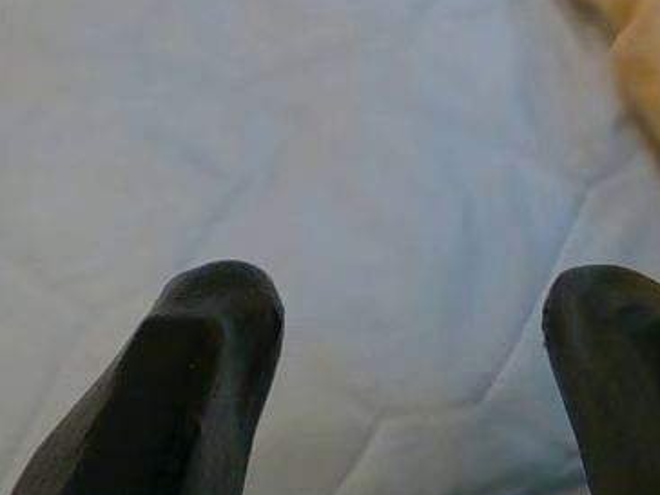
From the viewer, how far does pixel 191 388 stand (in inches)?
2.71

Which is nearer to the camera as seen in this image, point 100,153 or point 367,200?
point 367,200

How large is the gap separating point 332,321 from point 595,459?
0.207m

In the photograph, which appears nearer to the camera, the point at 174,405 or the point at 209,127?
the point at 174,405

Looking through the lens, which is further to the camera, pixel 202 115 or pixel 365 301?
pixel 202 115

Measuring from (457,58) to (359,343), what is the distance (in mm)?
129

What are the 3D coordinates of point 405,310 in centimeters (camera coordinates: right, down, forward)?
(3.0, 2.5, 29.2)

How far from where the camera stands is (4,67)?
389 mm

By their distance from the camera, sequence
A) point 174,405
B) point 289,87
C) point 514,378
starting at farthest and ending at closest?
point 289,87
point 514,378
point 174,405

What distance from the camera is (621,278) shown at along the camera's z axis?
0.096 m

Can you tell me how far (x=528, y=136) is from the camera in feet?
0.968

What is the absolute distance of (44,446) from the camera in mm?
69

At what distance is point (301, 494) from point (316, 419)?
0.036 metres

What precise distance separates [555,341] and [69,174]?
28.8 cm

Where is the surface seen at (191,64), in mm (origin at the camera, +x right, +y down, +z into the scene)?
(-66, -88, 354)

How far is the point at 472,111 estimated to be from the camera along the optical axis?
0.304 metres

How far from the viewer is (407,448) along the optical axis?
0.301 meters

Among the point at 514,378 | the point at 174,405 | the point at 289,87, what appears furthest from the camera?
the point at 289,87

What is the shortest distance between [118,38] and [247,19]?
0.070 m

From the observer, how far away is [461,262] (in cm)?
29.1

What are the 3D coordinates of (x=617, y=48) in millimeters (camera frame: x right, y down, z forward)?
(107, -74, 268)

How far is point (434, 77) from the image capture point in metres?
0.315

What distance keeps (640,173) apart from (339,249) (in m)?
0.121
